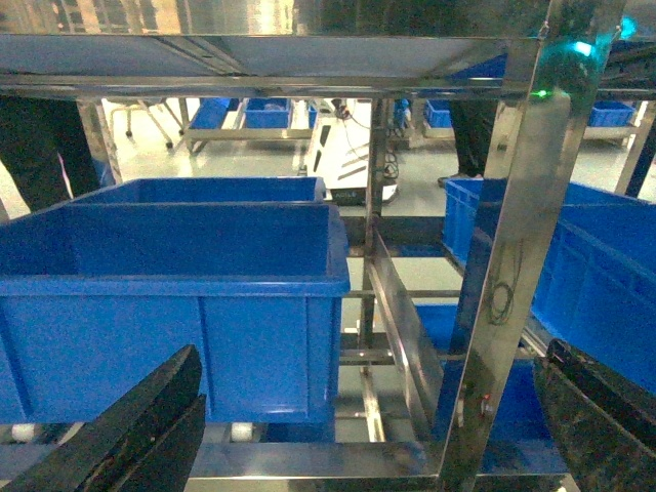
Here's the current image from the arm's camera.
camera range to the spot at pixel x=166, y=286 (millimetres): 363
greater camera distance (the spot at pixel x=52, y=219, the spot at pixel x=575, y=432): spot at pixel x=52, y=219
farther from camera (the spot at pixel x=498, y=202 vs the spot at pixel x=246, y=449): spot at pixel x=246, y=449
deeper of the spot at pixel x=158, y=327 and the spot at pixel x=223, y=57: spot at pixel x=158, y=327
